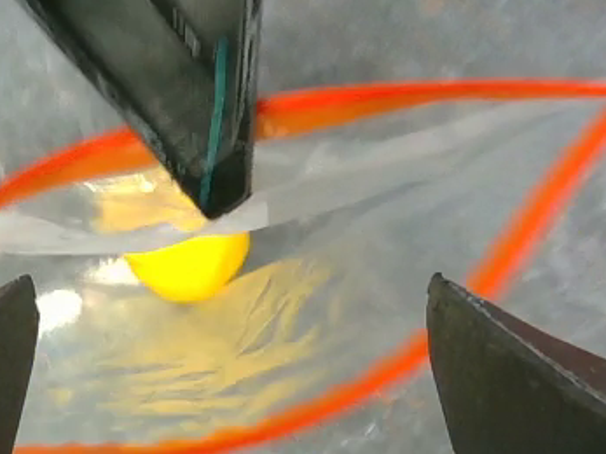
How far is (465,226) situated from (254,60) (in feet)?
0.965

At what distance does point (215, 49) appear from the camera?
156mm

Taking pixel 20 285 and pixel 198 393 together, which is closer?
pixel 20 285

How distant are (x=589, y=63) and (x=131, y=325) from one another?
13.25 inches

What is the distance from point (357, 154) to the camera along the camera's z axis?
0.433 meters

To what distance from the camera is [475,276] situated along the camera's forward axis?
423mm

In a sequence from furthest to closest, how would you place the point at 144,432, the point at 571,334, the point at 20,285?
the point at 571,334
the point at 144,432
the point at 20,285

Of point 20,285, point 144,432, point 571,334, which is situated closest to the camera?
point 20,285

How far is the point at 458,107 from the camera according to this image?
17.52 inches

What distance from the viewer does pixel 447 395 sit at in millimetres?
139

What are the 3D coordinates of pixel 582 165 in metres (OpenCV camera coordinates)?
(0.174, -0.039, 0.443)

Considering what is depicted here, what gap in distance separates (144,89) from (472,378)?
95 millimetres

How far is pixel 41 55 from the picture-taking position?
0.432 m

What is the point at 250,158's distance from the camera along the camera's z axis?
167 mm

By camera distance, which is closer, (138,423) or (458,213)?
(138,423)

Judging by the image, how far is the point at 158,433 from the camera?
39.0 centimetres

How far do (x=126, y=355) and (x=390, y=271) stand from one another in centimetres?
16.5

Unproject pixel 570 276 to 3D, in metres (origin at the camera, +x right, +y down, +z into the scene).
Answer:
(0.160, 0.030, 0.428)

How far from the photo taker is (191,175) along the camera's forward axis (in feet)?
0.536

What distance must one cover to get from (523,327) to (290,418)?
0.297 m

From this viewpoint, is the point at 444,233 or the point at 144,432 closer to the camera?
the point at 144,432

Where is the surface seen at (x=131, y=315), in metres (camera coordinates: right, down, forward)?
(-0.103, 0.053, 0.403)

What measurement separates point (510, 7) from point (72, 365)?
0.363 m
